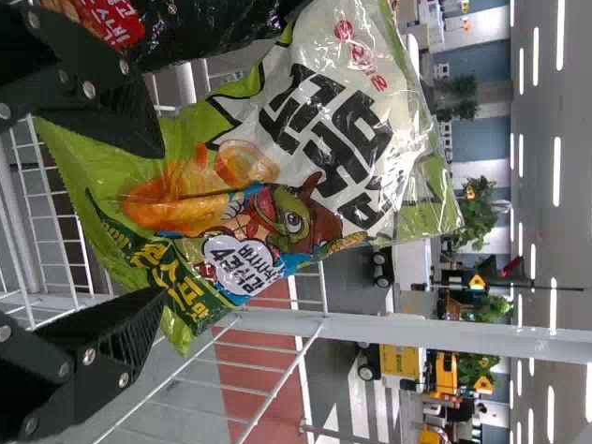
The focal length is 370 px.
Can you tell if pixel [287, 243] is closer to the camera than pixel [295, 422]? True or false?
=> True
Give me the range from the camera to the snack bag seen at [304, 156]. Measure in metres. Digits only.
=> 0.197
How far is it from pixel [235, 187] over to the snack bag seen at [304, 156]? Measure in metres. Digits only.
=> 0.042
